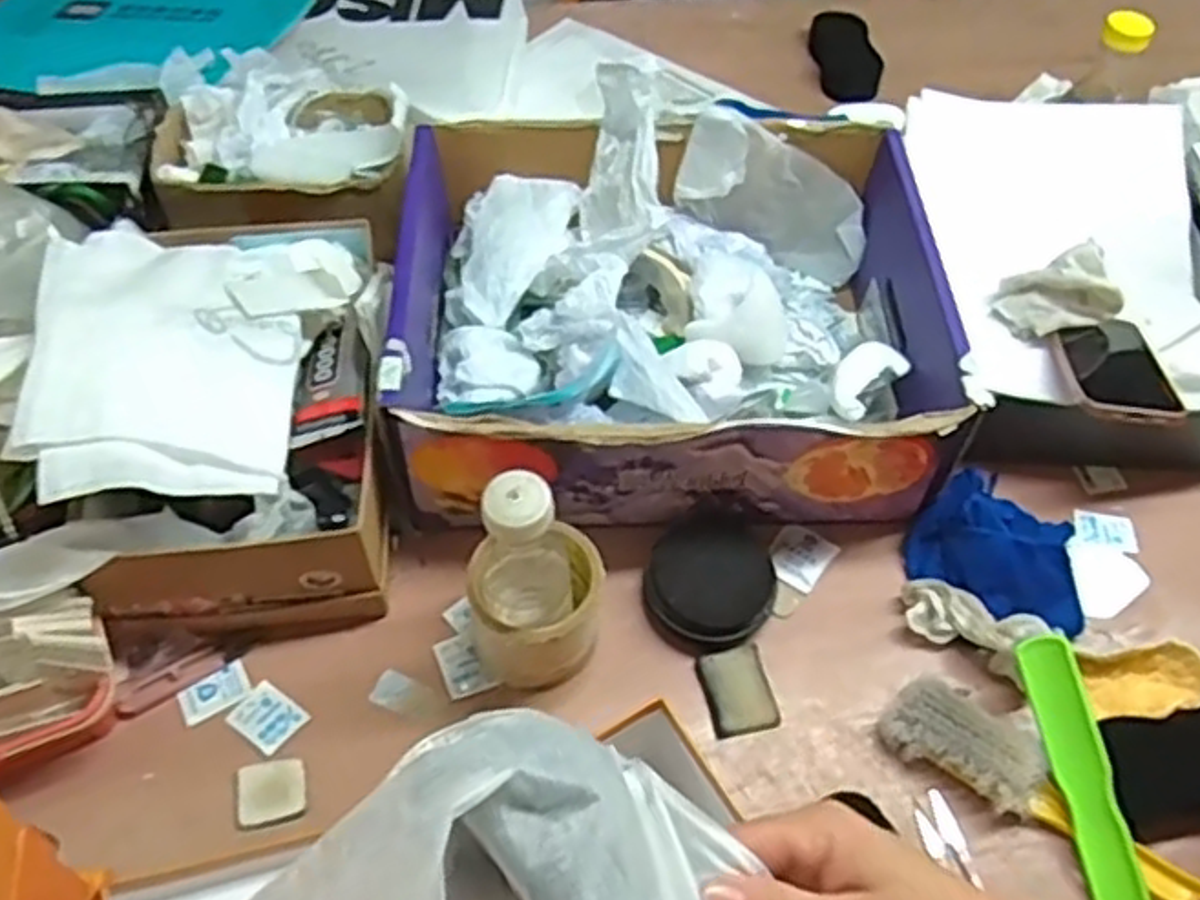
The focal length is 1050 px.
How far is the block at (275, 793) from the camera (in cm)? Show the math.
Opposite edges: (235, 793), (307, 793)
Physical span ≈ 4.6 cm
Span in pixels = 307 - 235 = 72 px
Distance from the camera = focal length * physical span / span in pixels = 1050 * 4.6 / 72 = 67.1 cm
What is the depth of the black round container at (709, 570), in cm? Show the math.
Opposite edges: (707, 506), (707, 653)
Physical span ≈ 10.7 cm
Span in pixels = 653 - 506 = 147 px
Distance from the camera = focal length * physical span / span in pixels = 1050 * 10.7 / 147 = 76.4 cm
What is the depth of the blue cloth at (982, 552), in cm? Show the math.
Opposite edges: (904, 540), (1085, 621)
Physical span ≈ 14.7 cm
Span in pixels = sqrt((1085 - 904)^2 + (621 - 540)^2) = 198 px
Distance from the camera = focal length * physical span / span in pixels = 1050 * 14.7 / 198 = 78.0 cm
